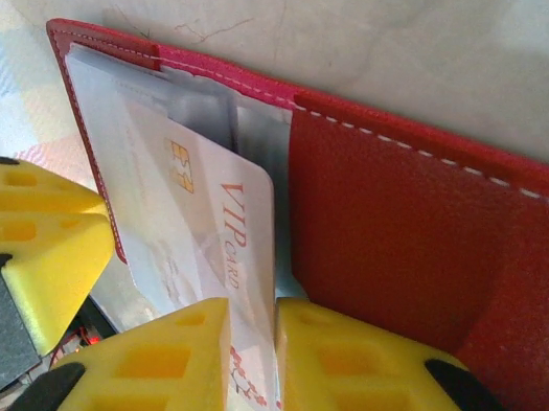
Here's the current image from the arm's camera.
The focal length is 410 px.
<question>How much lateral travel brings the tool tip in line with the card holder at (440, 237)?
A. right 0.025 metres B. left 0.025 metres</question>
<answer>A. right 0.025 metres</answer>
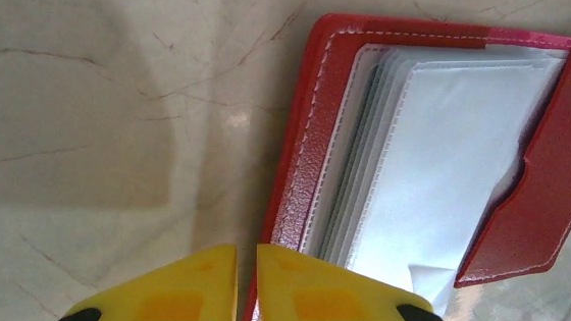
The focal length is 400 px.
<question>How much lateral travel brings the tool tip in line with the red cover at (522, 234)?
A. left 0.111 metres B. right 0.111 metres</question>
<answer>B. right 0.111 metres</answer>
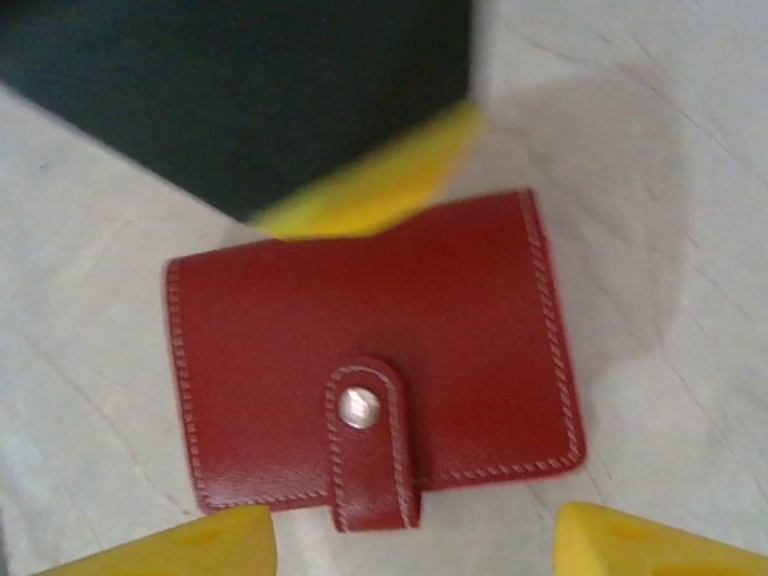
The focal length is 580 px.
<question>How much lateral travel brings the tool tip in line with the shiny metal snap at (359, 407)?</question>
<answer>Left 0.013 metres</answer>
